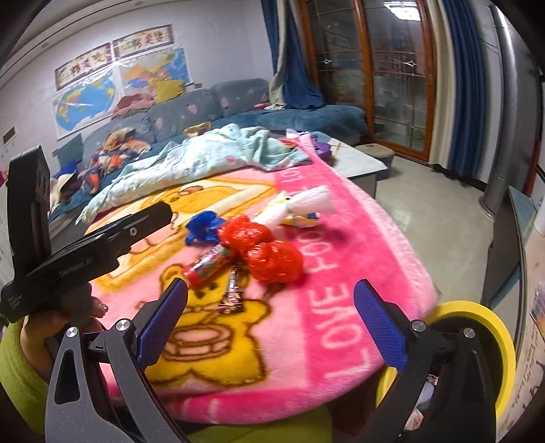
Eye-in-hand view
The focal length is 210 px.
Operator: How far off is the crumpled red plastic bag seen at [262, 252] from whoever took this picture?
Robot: 263 millimeters
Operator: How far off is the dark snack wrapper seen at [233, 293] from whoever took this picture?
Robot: 259 millimeters
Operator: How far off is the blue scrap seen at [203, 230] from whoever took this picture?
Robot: 353 millimeters
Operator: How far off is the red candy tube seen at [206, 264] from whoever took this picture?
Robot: 289 millimeters
